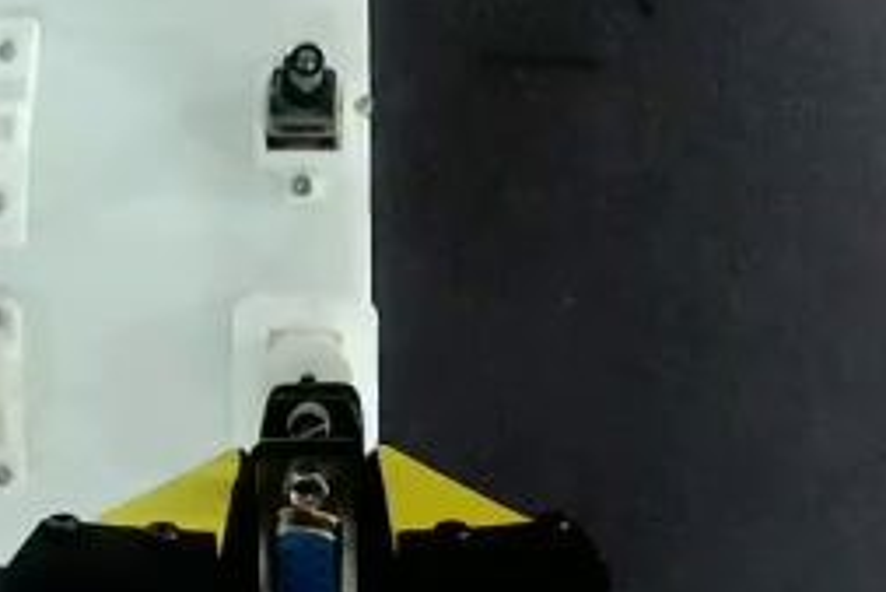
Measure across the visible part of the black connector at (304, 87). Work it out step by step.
True size: about 2.3 cm
Edges: (304, 43), (304, 148)
Size in the image = 148 - 43 = 105 px
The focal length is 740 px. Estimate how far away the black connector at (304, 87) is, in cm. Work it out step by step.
Distance = focal length * true size / size in the image = 740 * 2.3 / 105 = 16.2 cm
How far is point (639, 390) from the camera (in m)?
0.19
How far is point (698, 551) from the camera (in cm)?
19.2
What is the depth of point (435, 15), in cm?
19.7
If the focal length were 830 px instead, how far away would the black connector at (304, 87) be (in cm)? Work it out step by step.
Distance = focal length * true size / size in the image = 830 * 2.3 / 105 = 18.2 cm
